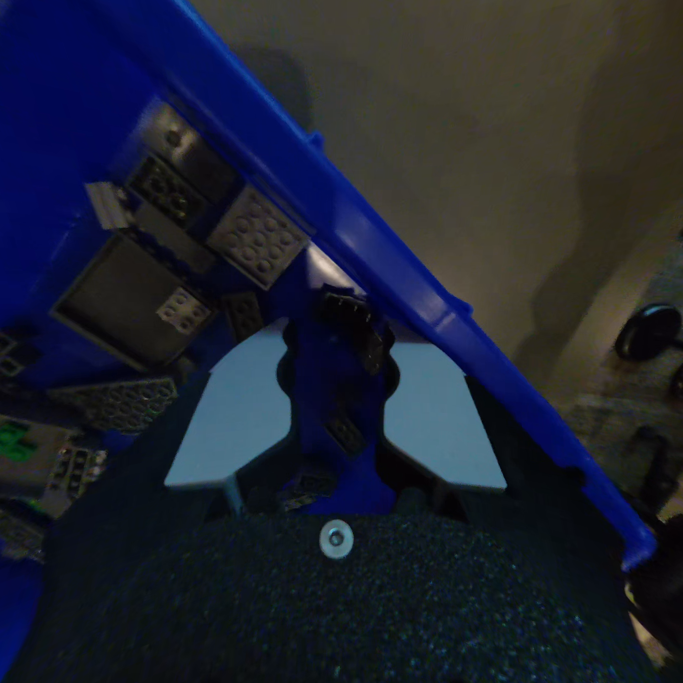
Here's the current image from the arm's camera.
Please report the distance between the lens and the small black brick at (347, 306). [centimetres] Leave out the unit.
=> 14.4
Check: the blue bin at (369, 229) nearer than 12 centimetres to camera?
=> Yes
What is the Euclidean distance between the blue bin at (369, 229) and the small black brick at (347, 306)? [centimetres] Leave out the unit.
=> 5.8
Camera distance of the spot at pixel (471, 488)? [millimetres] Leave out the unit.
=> 62
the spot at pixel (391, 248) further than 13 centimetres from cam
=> No
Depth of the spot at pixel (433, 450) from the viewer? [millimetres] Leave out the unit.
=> 69
